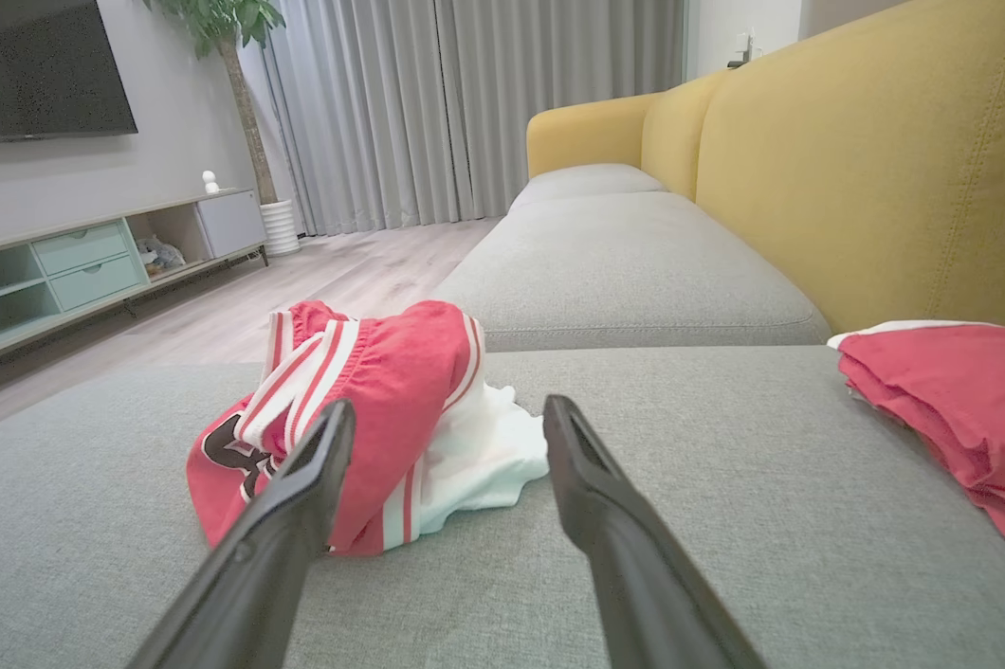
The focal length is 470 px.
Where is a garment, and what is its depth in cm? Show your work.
Location: (447, 442)
Endpoints: (366, 319), (366, 553)
Apparent size = 553 − 319 = 234 px
True size ≈ 11.7 cm
Depth = focal length × true size / apparent size = 470 × 11.7 / 234 = 23.5 cm
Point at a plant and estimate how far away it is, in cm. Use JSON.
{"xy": [228, 21], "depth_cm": 286.3}
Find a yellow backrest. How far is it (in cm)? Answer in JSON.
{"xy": [873, 146], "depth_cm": 53.2}
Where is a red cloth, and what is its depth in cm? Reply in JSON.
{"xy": [958, 378], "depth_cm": 24.5}
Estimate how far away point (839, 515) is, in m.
0.220
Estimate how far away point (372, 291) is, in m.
2.192
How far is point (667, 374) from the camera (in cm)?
36.9
